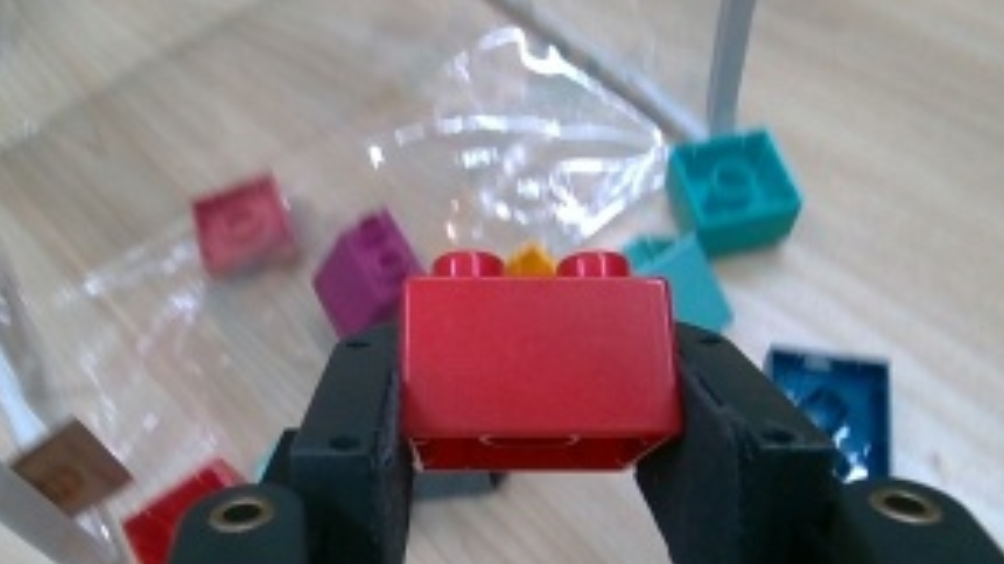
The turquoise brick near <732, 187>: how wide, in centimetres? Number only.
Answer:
3.6
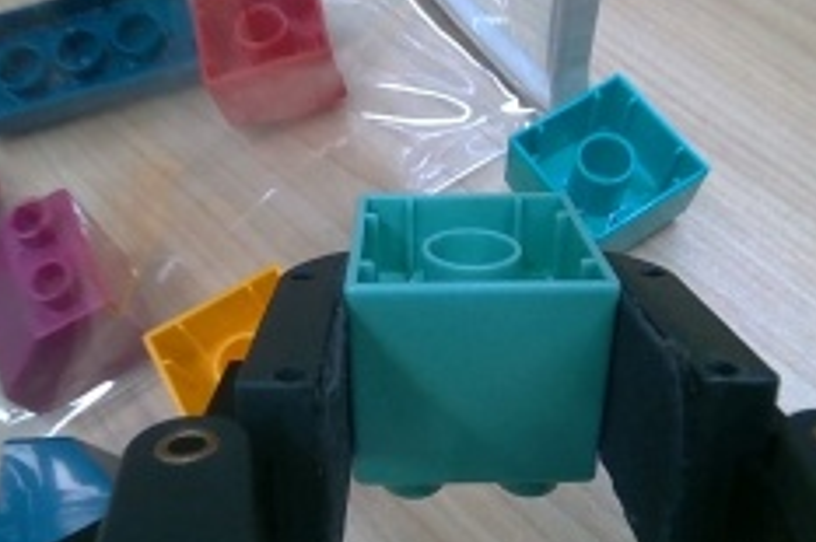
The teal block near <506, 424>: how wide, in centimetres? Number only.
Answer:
3.0
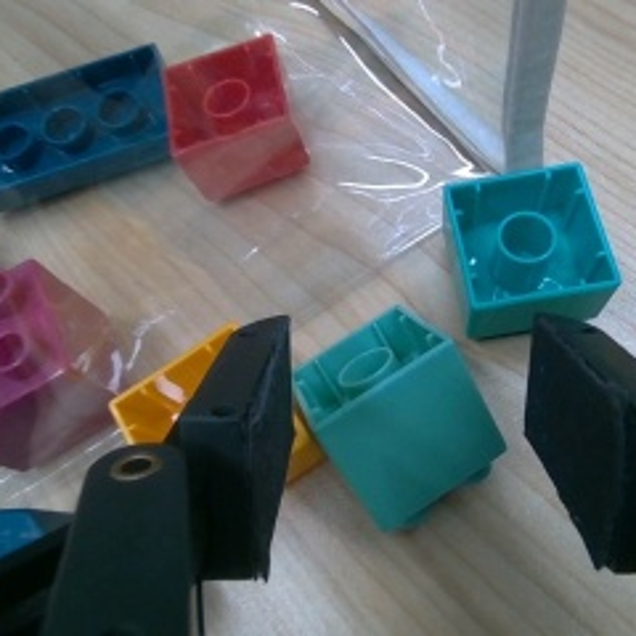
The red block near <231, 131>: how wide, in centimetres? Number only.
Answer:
3.1
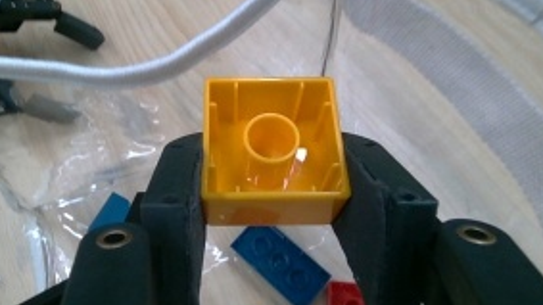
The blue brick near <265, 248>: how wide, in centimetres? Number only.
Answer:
3.1
